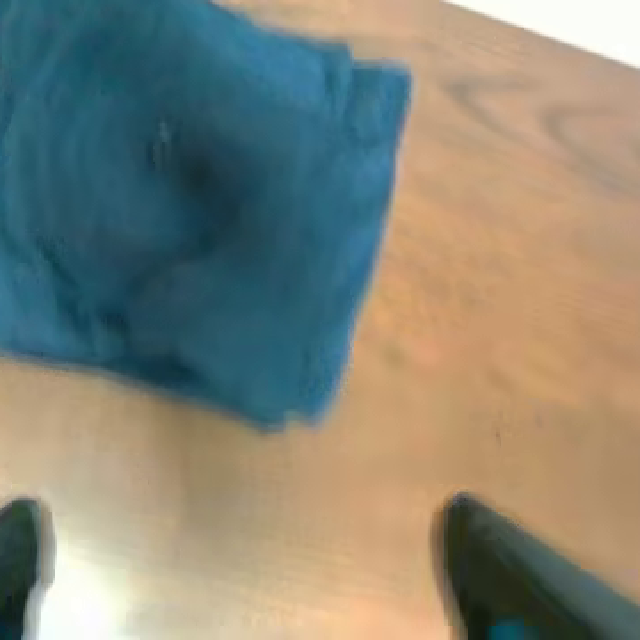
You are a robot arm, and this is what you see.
Along the approach vector, what's the offset from the TCP to the clothes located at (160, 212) in centimetres? Tell me briefly.
Looks like 24.1 cm.

Left or right of the claw is the clothes? Tell me briefly.
Left, as far as I can tell.

